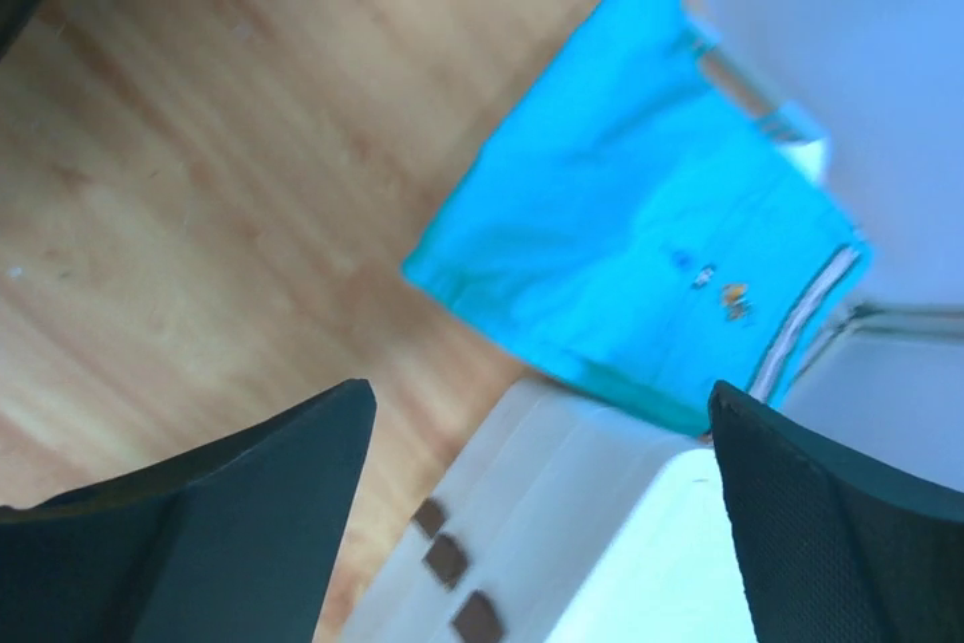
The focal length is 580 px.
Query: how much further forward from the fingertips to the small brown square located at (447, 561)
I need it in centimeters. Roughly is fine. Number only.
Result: 3
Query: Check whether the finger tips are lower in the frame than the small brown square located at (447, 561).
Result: no
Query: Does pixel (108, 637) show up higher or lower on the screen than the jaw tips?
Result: lower
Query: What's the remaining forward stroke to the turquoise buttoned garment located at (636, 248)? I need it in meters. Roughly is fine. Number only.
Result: 0.23
